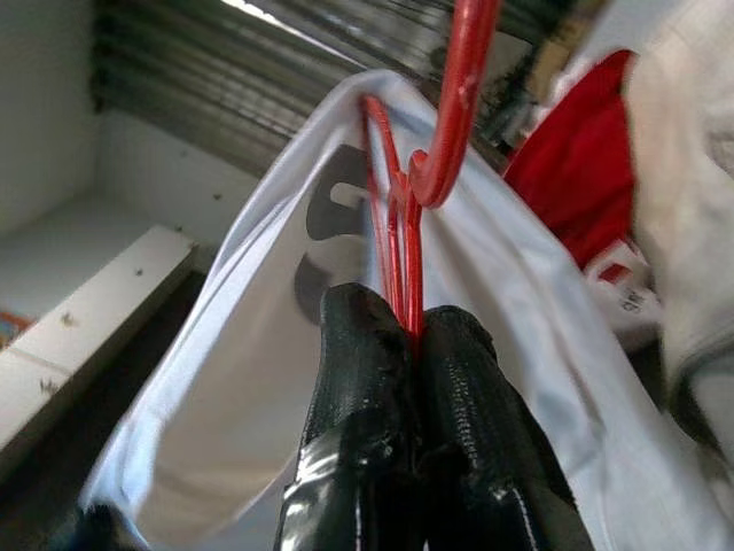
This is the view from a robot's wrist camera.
The camera sees point <587, 279> at a depth of 11.4 inches.
The pale trousers near <685, 207> is at a depth of 9.5 inches.
Of the pair point <249, 207> and point <376, 356>, the one farther out is point <249, 207>.
Point <571, 102> lies at roughly 16.5 inches from the camera.
